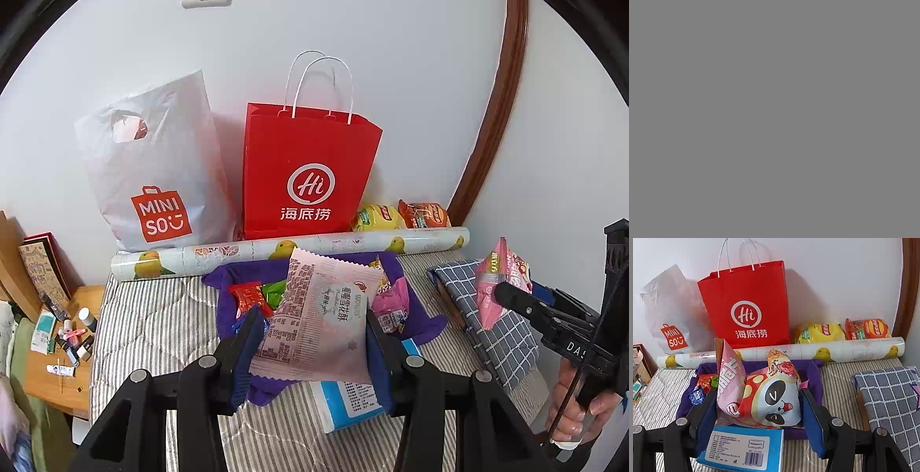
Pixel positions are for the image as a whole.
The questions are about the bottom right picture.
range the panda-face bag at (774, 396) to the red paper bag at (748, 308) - 35 cm.
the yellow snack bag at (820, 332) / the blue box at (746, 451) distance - 40 cm.
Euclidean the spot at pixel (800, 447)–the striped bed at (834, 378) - 21 cm.
